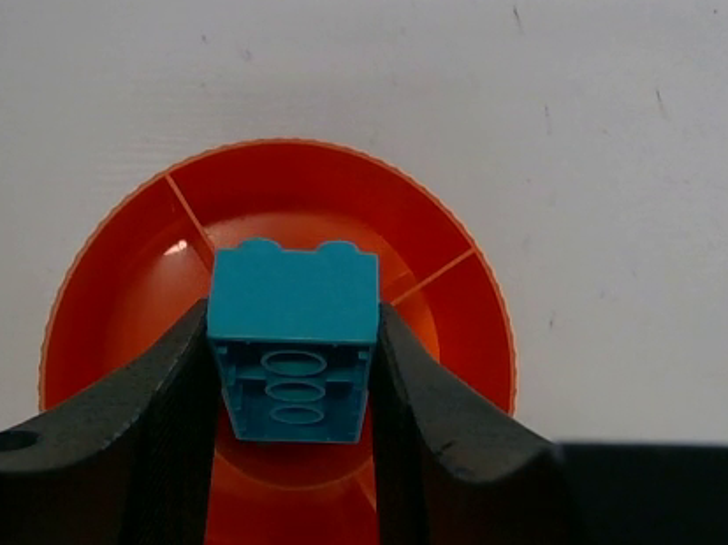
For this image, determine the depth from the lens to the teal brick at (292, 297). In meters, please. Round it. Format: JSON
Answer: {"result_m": 0.13}
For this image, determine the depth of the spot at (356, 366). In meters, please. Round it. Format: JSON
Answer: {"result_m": 0.14}
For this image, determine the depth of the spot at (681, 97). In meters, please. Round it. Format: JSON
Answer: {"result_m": 0.36}
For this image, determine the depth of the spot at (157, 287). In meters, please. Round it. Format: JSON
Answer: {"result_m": 0.24}
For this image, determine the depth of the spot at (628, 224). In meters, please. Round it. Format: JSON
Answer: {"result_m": 0.35}
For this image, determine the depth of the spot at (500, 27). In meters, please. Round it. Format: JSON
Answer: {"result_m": 0.35}
